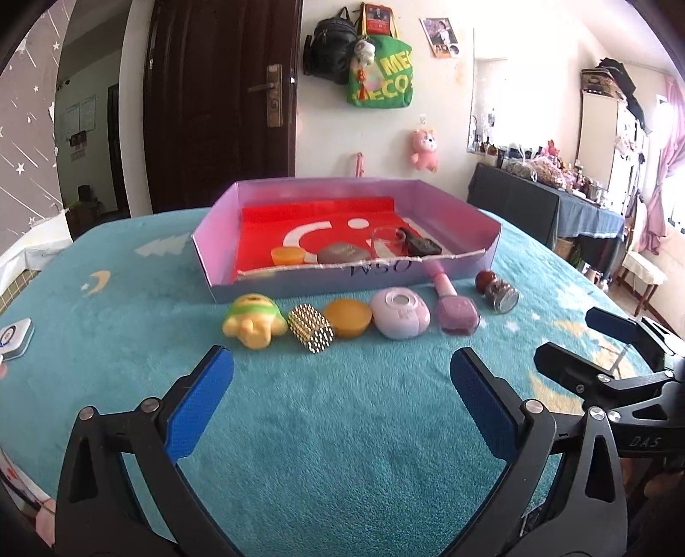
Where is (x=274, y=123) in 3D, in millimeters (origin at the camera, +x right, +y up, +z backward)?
(-253, 575, -873)

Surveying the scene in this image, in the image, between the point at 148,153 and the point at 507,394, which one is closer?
the point at 507,394

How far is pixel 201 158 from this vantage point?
97.1 cm

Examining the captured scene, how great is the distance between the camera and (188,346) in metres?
0.179

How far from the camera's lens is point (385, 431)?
13.3 centimetres

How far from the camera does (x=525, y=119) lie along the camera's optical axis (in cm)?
127.4

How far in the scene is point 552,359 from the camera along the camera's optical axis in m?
0.101

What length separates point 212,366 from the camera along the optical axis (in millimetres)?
88

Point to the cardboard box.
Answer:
(449, 202)

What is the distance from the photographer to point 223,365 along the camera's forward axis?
3.81 inches

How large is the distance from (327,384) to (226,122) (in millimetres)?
1096

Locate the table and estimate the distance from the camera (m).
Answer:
(321,429), 0.134 m

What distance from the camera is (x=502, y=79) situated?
1118 mm

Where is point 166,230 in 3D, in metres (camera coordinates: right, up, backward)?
(-0.302, 0.075, -0.382)

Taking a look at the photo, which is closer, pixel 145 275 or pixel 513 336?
pixel 513 336

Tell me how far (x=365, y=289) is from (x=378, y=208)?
223 millimetres

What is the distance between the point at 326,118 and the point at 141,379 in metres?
1.330

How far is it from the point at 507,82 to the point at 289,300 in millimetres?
1940
